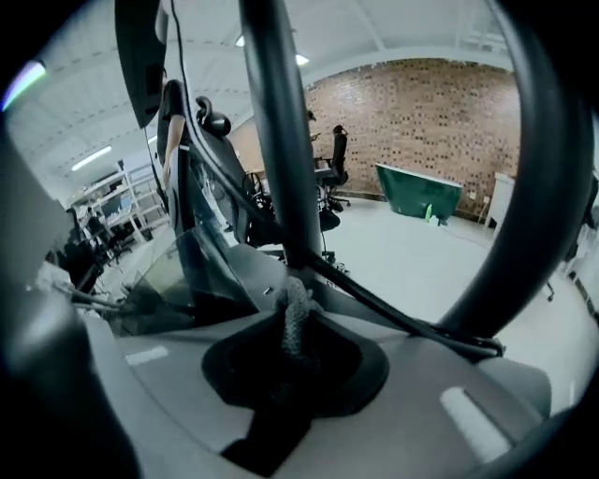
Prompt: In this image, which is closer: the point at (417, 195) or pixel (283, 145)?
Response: pixel (283, 145)

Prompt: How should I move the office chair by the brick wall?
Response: Hold it by the backrest and roll it slowly, keeping its wheels clear of any cables.

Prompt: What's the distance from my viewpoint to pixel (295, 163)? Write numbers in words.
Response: twelve centimetres

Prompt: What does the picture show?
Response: A fisheye view of a bright workspace with a brick wall, black office chairs, a green panel, a person standing at the left, and dark tubes and cables up close.

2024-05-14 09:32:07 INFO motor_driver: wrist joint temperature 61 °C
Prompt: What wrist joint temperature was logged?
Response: The logged wrist joint temperature was 61 °C.

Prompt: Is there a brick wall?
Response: Yes, at the back.

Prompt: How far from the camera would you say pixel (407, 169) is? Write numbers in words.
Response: one hundred eighty-four centimetres

